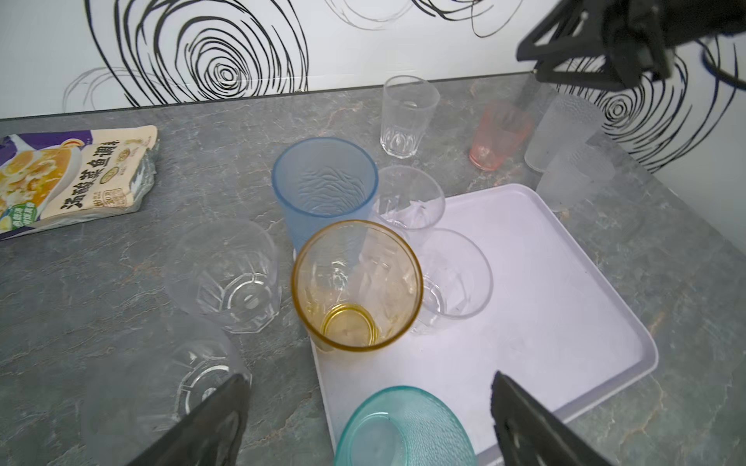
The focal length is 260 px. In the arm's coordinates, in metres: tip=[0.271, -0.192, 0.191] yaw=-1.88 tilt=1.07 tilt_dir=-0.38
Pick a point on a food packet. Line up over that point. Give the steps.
Food packet: at (74, 177)
Spot straight below the gripper: (344, 407)
Offset right in the image ≈ -0.344 m
Offset up in the image ≈ 0.221 m
Image right, in the arm's axes = (cos(yaw), sin(yaw)) = (cos(-1.88), sin(-1.88)) = (-0.304, -0.953)
Image up, in the arm's axes = (-sin(yaw), cos(yaw)) = (0.953, -0.304)
Move = offset right · image right + offset up · image up = -0.344 · (-0.304, -0.953) + 0.221 · (0.953, -0.304) = (0.315, 0.261) m
Target = tip + move = (0.271, -0.192) + (0.315, 0.261) = (0.586, 0.069) m
Length of the move = √(0.315² + 0.261²) = 0.409 m
Lined up before the move (within 0.02 m)? 0.409 ≥ 0.02, so no
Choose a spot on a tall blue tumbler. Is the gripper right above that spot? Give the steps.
Tall blue tumbler: at (325, 172)
Spot straight below the gripper: (344, 407)
Offset right in the image ≈ -0.034 m
Offset up in the image ≈ 0.169 m
Image right, in the arm's axes = (cos(yaw), sin(yaw)) = (cos(-1.88), sin(-1.88)) = (-0.304, -0.953)
Image up, in the arm's axes = (-sin(yaw), cos(yaw)) = (0.953, -0.304)
Move = offset right · image right + offset up · image up = -0.034 · (-0.304, -0.953) + 0.169 · (0.953, -0.304) = (0.171, -0.019) m
Target = tip + move = (0.271, -0.192) + (0.171, -0.019) = (0.442, -0.211) m
Length of the move = √(0.171² + (-0.019)²) = 0.172 m
Lined up (within 0.02 m)? 0.172 ≥ 0.02, so no
